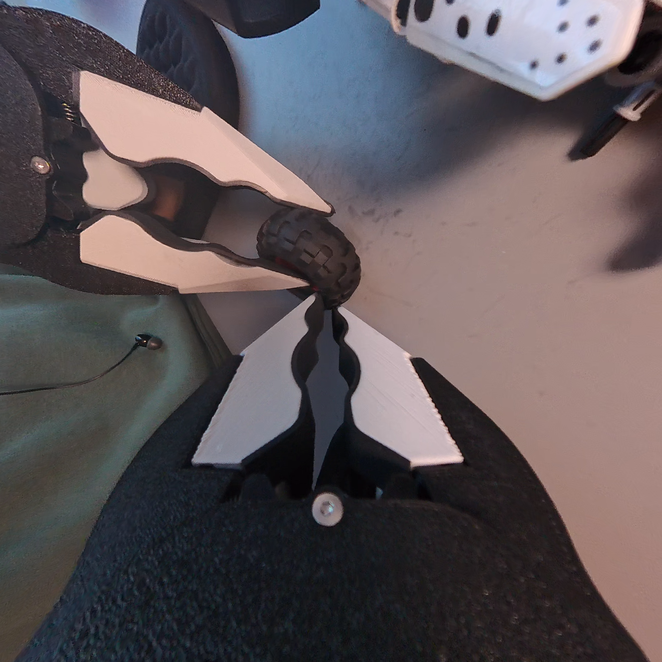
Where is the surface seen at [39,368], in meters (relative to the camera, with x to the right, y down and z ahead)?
(-0.228, 0.029, 0.217)

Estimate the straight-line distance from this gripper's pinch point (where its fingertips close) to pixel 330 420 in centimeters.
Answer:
9.4

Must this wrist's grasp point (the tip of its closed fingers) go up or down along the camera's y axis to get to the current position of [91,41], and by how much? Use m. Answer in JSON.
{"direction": "up", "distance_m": 0.086}

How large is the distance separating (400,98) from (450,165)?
3.8 cm

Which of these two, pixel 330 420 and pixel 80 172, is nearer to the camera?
pixel 80 172

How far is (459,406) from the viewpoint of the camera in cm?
7.7

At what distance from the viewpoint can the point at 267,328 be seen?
0.226m

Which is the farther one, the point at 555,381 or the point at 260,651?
the point at 555,381

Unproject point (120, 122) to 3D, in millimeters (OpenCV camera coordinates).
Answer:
(-80, -80, 106)

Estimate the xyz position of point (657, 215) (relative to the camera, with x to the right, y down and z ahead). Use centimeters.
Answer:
(9.6, -3.4, 8.1)

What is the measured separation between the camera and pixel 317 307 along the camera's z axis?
12.5 centimetres

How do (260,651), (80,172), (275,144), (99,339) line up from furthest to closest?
(99,339) > (275,144) > (80,172) > (260,651)

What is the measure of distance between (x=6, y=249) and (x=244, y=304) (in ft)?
0.452

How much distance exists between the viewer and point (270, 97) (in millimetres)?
165

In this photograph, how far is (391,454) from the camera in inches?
2.58

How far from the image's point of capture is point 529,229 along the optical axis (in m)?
0.101

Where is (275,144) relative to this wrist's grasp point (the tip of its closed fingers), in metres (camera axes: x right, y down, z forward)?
(-0.035, -0.101, 0.019)

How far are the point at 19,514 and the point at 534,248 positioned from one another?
308mm

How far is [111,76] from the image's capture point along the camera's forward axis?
10.1 cm

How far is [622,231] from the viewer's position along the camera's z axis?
0.087m

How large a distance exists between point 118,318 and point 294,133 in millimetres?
234

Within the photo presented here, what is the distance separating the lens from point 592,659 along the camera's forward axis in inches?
1.45

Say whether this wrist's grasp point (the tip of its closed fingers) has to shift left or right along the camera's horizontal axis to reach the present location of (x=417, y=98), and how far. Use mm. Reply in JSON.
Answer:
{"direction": "right", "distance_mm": 36}

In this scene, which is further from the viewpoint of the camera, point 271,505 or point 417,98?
point 417,98

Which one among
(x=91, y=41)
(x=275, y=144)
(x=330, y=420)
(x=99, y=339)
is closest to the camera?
(x=91, y=41)

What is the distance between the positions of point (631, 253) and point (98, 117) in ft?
0.625

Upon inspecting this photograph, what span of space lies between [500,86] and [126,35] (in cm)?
33.7
